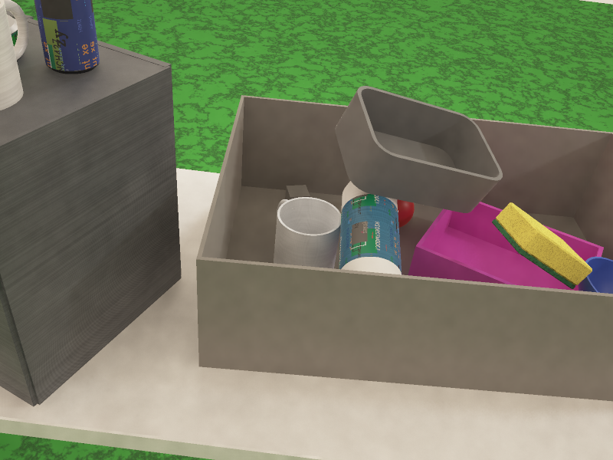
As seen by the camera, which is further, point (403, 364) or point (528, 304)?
point (403, 364)

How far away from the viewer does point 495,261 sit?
0.909 meters

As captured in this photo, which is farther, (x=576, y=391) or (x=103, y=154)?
(x=576, y=391)

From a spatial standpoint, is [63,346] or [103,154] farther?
[63,346]

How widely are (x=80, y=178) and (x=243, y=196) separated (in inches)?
17.07

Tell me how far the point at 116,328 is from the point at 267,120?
0.407 metres

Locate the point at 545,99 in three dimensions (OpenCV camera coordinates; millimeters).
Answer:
(1281, -701, 3126)

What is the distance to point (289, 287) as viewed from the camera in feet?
2.029

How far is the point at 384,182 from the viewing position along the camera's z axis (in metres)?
0.738

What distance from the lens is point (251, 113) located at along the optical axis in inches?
36.60

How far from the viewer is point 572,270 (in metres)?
0.703

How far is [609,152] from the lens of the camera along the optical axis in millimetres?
936

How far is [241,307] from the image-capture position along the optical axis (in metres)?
0.639

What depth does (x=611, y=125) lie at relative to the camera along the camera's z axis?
2940mm

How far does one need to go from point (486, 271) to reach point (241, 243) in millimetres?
376

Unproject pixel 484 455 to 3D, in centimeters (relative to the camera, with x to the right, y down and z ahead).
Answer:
(19.6, 24.9, 64.2)

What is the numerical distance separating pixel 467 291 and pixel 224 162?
345 millimetres

